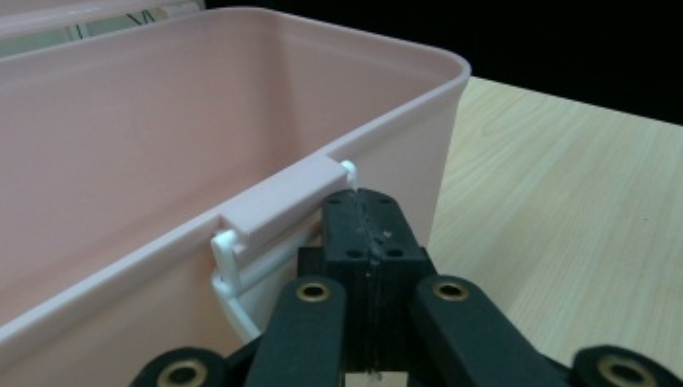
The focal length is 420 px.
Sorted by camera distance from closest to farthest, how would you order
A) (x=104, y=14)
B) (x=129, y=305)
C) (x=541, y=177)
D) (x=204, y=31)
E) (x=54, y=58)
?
1. (x=129, y=305)
2. (x=54, y=58)
3. (x=104, y=14)
4. (x=204, y=31)
5. (x=541, y=177)

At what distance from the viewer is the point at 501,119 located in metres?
0.41

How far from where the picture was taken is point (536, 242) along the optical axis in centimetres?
27.1

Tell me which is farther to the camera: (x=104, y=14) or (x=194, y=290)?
(x=104, y=14)

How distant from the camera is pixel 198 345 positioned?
8.6cm

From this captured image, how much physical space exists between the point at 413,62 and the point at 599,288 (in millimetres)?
170

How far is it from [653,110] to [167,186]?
3.037 feet

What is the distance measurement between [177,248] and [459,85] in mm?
112

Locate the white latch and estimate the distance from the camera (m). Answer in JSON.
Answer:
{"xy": [225, 261], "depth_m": 0.088}

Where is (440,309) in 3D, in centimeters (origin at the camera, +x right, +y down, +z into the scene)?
(1.5, 1.8, 6.5)

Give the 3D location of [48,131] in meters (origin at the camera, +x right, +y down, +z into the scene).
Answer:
(-0.139, -0.030, 0.190)

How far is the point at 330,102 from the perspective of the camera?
227 mm

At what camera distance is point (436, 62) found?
0.574ft

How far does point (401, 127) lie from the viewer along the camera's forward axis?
127 millimetres

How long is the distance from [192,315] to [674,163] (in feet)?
1.32

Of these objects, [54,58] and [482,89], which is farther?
[482,89]

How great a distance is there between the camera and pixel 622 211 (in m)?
0.30

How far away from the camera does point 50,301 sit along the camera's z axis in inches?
2.72
